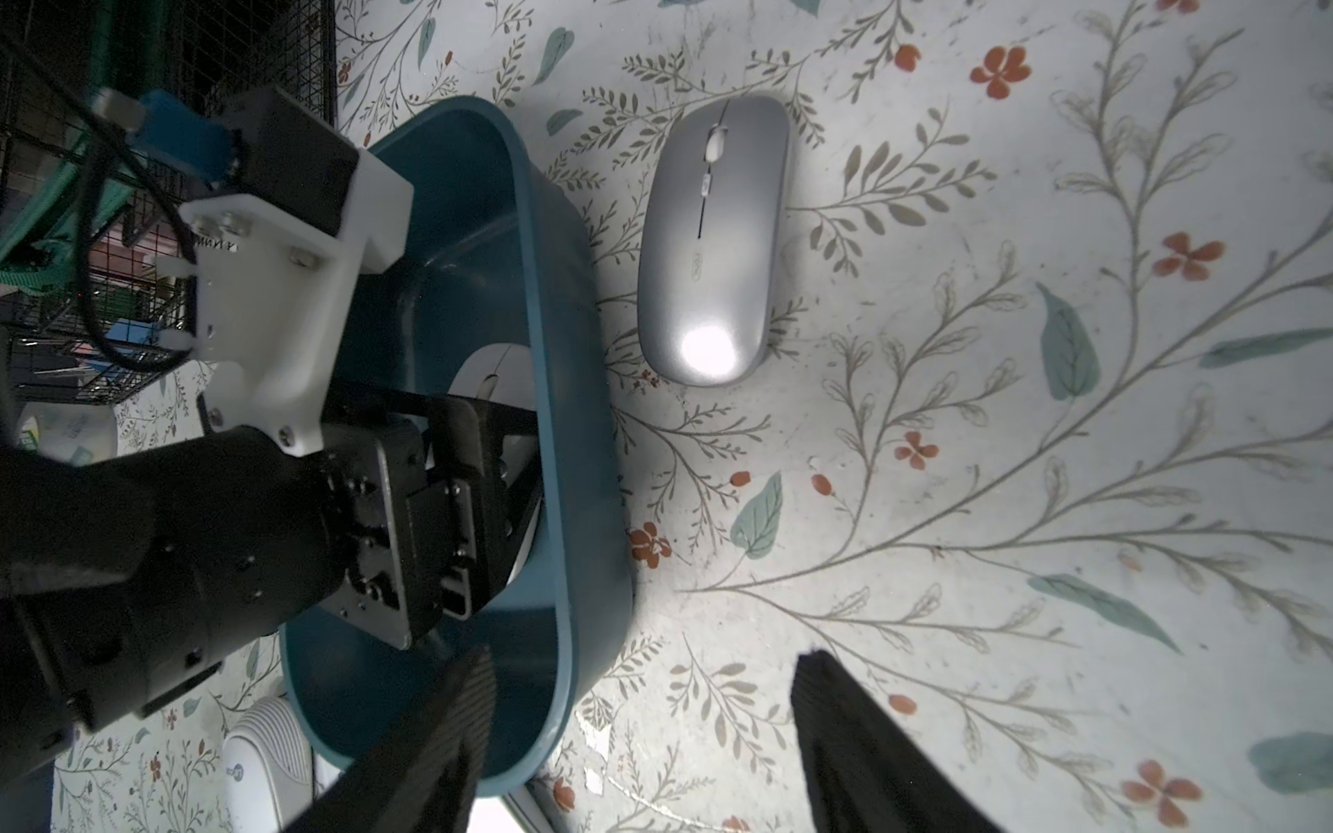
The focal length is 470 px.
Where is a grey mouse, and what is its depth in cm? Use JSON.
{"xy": [719, 180], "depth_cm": 18.3}
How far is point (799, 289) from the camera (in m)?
0.19
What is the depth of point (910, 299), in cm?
16.8
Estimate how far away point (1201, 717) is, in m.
0.13
